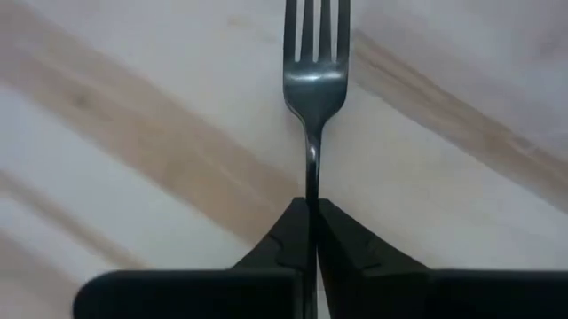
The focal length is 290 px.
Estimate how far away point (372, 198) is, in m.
0.133
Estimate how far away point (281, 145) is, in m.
0.135
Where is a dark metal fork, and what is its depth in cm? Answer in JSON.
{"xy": [314, 78], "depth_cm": 10.6}
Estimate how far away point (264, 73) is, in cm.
13.5
